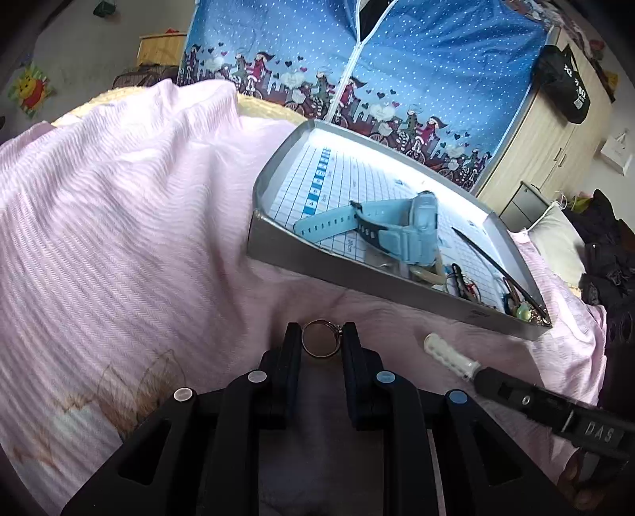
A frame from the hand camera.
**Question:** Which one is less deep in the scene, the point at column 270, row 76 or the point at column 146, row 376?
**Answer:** point at column 146, row 376

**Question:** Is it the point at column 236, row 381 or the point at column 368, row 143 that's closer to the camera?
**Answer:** point at column 236, row 381

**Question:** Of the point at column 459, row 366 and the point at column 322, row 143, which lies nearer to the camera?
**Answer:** point at column 459, row 366

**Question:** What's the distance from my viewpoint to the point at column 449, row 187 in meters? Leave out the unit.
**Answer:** 0.333

